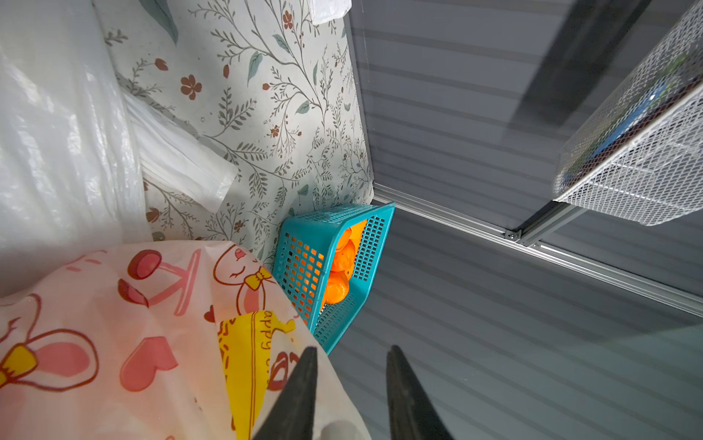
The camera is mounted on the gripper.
(1) How much do the fingers need to go left or right to get in line with the teal basket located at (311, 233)? Answer in a sentence.
Solution: Relative to the jaws, the side-to-side position of the teal basket is 5.3 cm left.
(2) How far ahead of your fingertips is the teal basket, counting only the way the gripper faces? Answer in a sentence.
Solution: In the pointing direction, the distance still to close between the jaws and the teal basket is 22.6 cm.
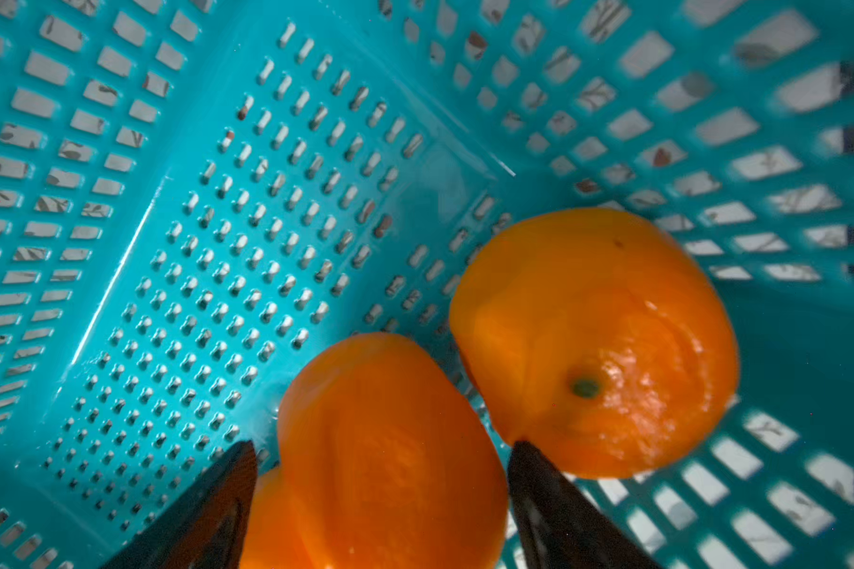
(3) How much do the fingers need to go left or right to get in line with the orange located at (392, 467)? Answer in a sentence.
Solution: Relative to the jaws, the side-to-side position of the orange located at (392, 467) is 0.1 cm right.
(4) How far ahead of your fingertips is the teal basket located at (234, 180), counting only the way the gripper faces? Answer in a sentence.
Solution: In the pointing direction, the distance still to close between the jaws and the teal basket is 7.4 cm.
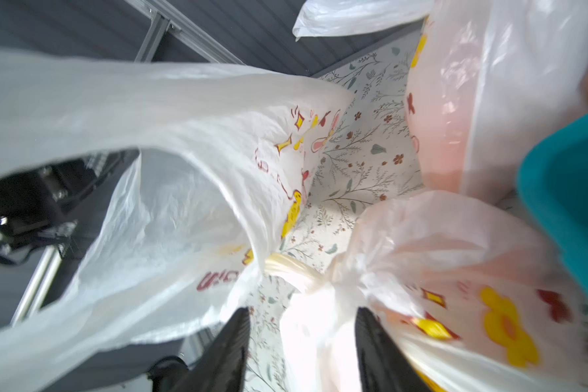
(5) How much do the fingers need to go left or right to get in line with the teal basket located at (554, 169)? Answer in a sentence.
Solution: Relative to the jaws, the side-to-side position of the teal basket is 15.6 cm right.
(6) How far ahead of your fingertips is the teal basket, counting only the way the gripper faces? Answer in a sentence.
Solution: In the pointing direction, the distance still to close between the jaws and the teal basket is 6.9 cm.
